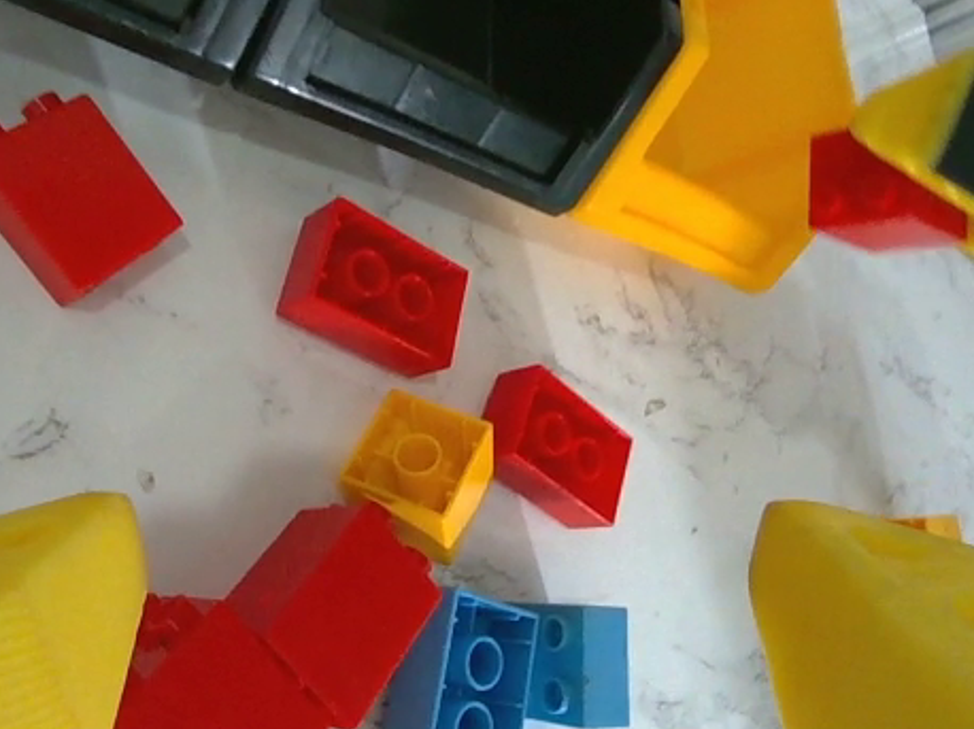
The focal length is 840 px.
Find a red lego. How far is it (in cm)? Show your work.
Location: (56, 179)
Edges: (14, 125), (121, 268)
Span in the image = √((121 - 14)² + (268 - 125)²) = 179 px
Physical span ≈ 3.9 cm
Depth = focal length · physical span / span in the image = 840 · 3.9 / 179 = 18.3 cm
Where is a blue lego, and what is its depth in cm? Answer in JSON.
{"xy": [458, 689], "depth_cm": 21.7}
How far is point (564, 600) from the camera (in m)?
0.271
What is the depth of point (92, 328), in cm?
19.7
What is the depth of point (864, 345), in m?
0.464
